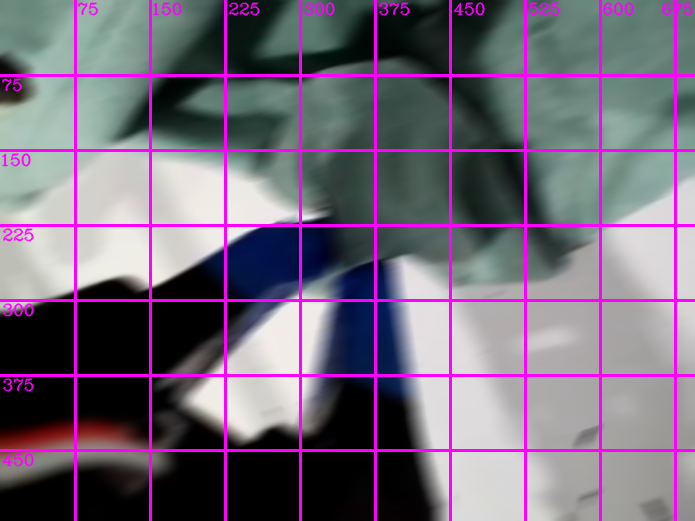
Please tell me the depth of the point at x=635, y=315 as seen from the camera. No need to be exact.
7 inches.

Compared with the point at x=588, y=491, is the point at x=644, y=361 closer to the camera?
Yes.

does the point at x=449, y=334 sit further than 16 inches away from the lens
No.

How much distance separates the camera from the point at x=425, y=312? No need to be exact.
9 inches.

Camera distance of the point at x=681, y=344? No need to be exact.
7 inches.

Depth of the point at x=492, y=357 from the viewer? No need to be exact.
9 inches.

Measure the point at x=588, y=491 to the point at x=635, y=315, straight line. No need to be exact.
4 inches.

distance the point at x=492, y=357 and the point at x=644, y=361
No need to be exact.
2 inches.

